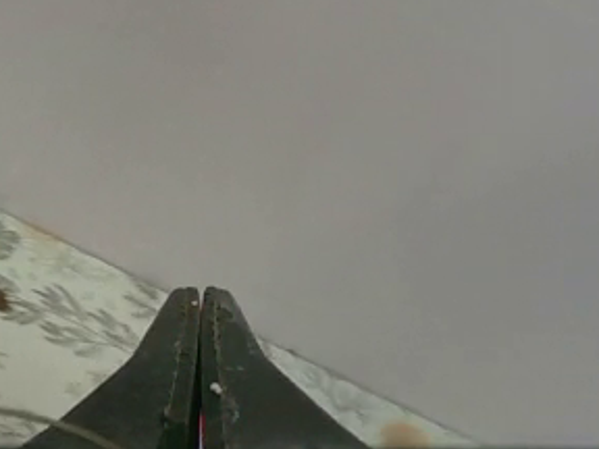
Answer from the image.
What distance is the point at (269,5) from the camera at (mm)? Approximately 346 mm.
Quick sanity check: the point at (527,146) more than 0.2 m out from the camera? yes
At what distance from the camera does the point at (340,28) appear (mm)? Depth: 348 mm.
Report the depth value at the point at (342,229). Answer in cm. It's about 43.1 cm away.
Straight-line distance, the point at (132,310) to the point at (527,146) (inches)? ~9.2 in
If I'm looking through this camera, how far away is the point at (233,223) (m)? Looks like 0.441 m.
